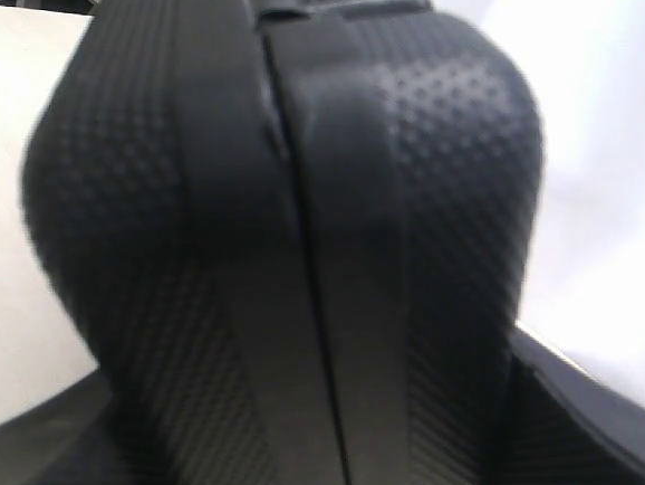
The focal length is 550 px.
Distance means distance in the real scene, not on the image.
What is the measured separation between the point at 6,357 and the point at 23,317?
0.024m

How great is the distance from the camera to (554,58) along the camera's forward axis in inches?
15.99

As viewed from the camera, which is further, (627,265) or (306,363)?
(627,265)

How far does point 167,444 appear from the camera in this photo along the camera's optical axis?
82 millimetres

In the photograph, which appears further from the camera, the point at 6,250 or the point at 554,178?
the point at 554,178

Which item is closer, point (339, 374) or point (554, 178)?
point (339, 374)

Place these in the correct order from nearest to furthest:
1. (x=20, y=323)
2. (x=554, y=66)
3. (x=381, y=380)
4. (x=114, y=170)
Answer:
1. (x=114, y=170)
2. (x=381, y=380)
3. (x=20, y=323)
4. (x=554, y=66)

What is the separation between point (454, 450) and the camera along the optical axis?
0.067m

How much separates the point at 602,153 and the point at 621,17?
9.3 cm

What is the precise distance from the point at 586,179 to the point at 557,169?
0.022 meters

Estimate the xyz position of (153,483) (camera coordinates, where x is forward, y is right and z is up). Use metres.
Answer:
(0.057, -0.017, -0.024)

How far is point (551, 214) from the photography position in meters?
0.439

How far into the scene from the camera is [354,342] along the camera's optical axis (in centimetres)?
7.1

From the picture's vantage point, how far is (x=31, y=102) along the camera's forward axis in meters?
0.398

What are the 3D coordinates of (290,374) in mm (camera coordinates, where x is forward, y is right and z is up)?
(73, -4, -17)

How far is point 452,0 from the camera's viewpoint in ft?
1.426

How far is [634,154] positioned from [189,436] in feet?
1.324

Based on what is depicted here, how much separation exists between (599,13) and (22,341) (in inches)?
15.94

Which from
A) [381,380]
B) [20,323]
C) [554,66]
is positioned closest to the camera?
[381,380]

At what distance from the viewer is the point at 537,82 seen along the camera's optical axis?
0.418 meters

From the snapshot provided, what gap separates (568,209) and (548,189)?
21 mm

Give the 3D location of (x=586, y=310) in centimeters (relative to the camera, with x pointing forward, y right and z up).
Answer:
(44.2, 20.8, -5.3)

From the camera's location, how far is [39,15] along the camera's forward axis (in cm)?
53.9
